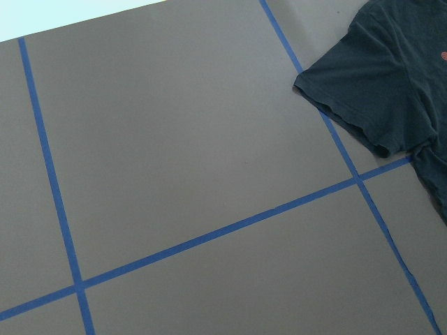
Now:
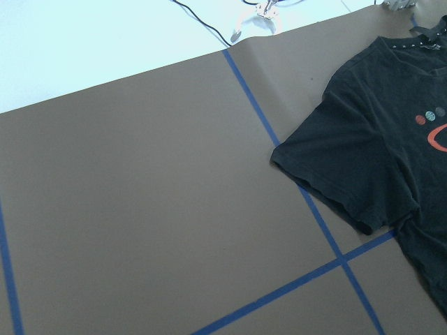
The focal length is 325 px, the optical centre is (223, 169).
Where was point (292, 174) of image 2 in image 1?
[314, 100]
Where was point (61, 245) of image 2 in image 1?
[96, 150]
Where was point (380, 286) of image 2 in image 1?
[394, 204]
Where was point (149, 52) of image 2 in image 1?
out of view
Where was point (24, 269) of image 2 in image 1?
[62, 169]
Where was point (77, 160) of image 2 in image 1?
[110, 77]
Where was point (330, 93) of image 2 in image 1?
[356, 25]
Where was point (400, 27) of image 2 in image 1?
out of view
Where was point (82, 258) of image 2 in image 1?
[114, 163]
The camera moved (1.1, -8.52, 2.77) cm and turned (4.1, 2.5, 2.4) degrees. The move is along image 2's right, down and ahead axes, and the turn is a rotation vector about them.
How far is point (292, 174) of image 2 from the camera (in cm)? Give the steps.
Same point in image 1: (314, 100)
Lens distortion: small
Without the rotation = (314, 100) rotated by (-4.1, -2.5, -2.4) degrees = (295, 121)
Shift in y = 121 − 174 = -53 px
Pixels from centre = 121 − 169 = -48 px
Depth = (focal length × move down − pixels from centre × move ahead) / shift = (325 × (-8.52) − (-48) × 2.77) / (-53) = (-2769 − (-132.96)) / (-53) = -2636.04 / (-53) = 49.7 cm
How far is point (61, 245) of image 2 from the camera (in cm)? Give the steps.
Same point in image 1: (96, 150)
Lens distortion: small
Without the rotation = (96, 150) rotated by (-4.1, -2.5, -2.4) degrees = (79, 179)
Shift in y = 179 − 245 = -66 px
Pixels from centre = 179 − 169 = 10 px
Depth = (focal length × move down − pixels from centre × move ahead) / shift = (325 × (-8.52) − 10 × 2.77) / (-66) = (-2769 − 27.7) / (-66) = -2796.7 / (-66) = 42.4 cm
